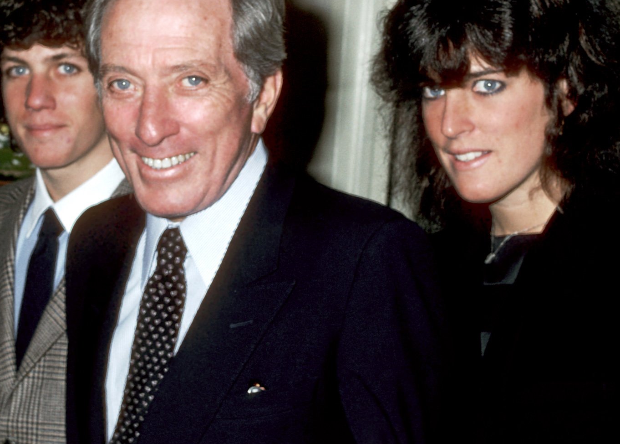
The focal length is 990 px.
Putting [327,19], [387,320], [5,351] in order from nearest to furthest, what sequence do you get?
1. [387,320]
2. [5,351]
3. [327,19]

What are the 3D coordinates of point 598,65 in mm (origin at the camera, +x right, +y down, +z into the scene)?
(405, -221, 1459)

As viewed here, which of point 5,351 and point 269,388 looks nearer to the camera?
point 269,388

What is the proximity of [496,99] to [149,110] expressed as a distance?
0.50 meters

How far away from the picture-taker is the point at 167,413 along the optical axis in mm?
1277

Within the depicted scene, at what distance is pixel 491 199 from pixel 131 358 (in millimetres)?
574

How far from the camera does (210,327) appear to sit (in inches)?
51.5

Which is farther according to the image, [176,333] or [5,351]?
[5,351]

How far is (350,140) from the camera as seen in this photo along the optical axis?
2.93 meters

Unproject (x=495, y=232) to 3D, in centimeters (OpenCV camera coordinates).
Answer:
(29, 2, 160)

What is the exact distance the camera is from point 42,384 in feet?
5.15

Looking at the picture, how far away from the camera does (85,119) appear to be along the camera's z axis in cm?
188

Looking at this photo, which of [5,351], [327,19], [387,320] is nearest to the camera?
[387,320]

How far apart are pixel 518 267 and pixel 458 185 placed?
6.0 inches

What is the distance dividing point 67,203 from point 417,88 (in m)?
0.69

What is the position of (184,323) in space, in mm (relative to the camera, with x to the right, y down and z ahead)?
(-178, 144, 1383)

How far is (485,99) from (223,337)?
1.71ft

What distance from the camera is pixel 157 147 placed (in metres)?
1.37

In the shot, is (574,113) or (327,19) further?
(327,19)

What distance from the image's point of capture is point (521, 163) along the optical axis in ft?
4.83

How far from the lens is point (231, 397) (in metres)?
1.28

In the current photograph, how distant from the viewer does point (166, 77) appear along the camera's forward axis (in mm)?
1390

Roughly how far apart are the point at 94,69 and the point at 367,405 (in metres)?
0.68
